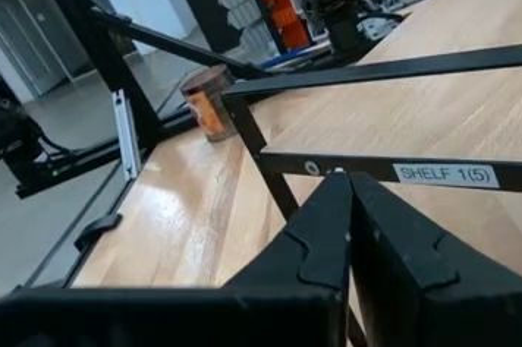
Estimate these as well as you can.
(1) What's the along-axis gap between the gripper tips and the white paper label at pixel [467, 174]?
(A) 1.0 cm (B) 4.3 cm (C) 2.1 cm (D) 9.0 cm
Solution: B
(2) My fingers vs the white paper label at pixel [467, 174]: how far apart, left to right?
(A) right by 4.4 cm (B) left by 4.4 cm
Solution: A
